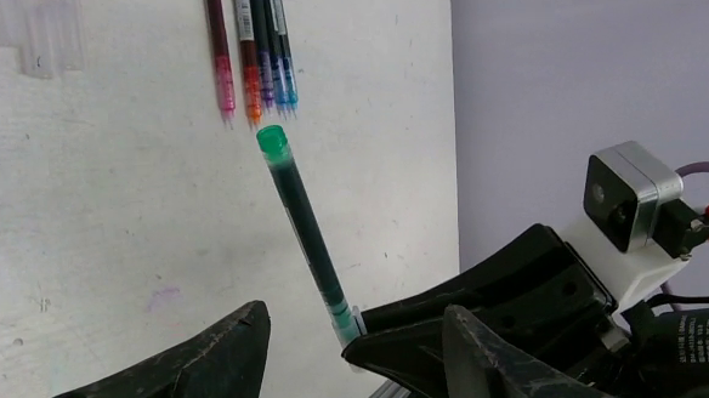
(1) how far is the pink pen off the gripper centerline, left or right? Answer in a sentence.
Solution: In the left-right direction, the pink pen is displaced from the claw by 3.7 inches to the left.
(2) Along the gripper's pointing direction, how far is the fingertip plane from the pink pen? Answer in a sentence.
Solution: Measured along the approach axis, the fingertips are short of the pink pen by 8.3 inches.
